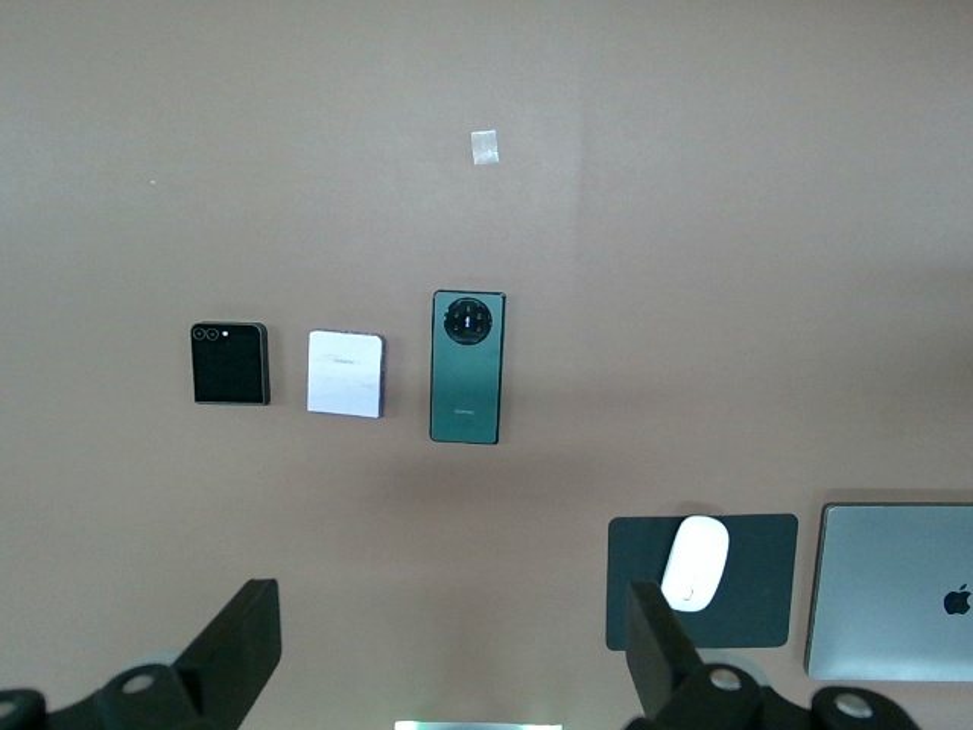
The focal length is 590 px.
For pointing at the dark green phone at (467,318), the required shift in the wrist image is up.
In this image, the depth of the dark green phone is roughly 586mm.
